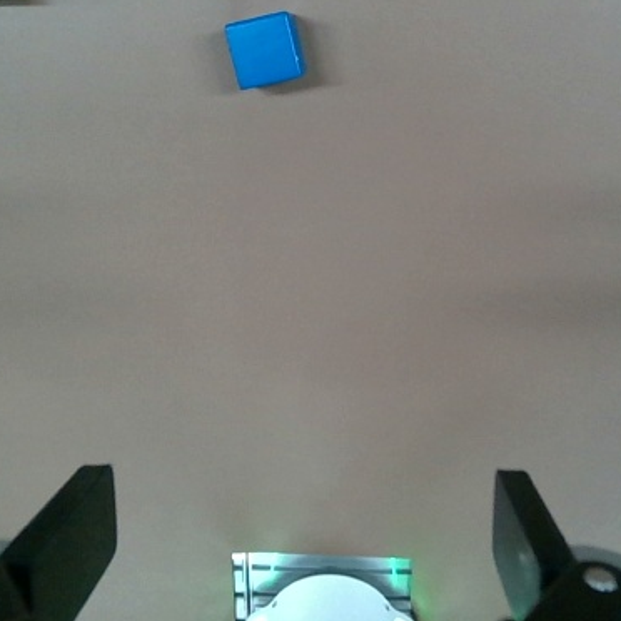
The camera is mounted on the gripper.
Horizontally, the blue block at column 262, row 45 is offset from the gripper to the left.
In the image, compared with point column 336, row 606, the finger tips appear higher.
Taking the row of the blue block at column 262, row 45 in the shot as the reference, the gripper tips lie below it.
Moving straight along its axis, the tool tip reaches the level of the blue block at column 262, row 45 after 35.0 cm.
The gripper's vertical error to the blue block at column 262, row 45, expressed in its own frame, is 17.6 cm up.
